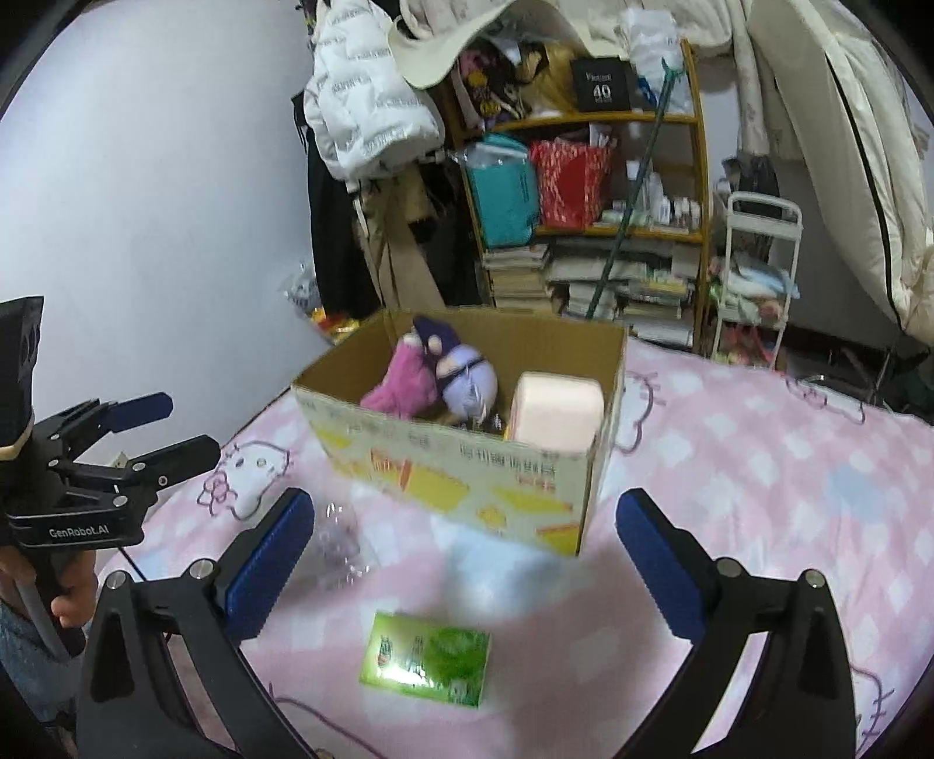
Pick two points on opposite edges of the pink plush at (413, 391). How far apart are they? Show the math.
Actual size ≈ 5.1 cm
Edge pixels: (385, 373), (432, 403)
Size in pixels = √((432 − 385)² + (403 − 373)²) = 56 px
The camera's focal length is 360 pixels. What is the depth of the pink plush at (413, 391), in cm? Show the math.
Distance = focal length × actual size ÷ size in pixels = 360 × 5.1 ÷ 56 = 32.8 cm
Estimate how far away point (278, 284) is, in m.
1.108
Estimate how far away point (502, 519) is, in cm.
23.4
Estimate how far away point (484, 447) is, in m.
0.191
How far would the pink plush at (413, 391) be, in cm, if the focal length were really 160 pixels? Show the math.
Distance = focal length × actual size ÷ size in pixels = 160 × 5.1 ÷ 56 = 14.6 cm
